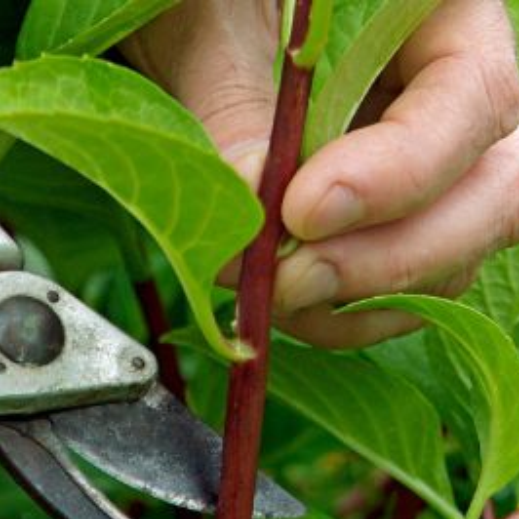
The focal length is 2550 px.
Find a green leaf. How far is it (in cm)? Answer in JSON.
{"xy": [129, 159], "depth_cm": 42.0}
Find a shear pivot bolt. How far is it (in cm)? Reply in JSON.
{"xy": [26, 330], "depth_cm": 48.2}
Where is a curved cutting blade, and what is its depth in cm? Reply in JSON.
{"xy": [94, 506], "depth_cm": 48.0}
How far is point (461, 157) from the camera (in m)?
0.49
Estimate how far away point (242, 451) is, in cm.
47.2
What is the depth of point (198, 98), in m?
0.52
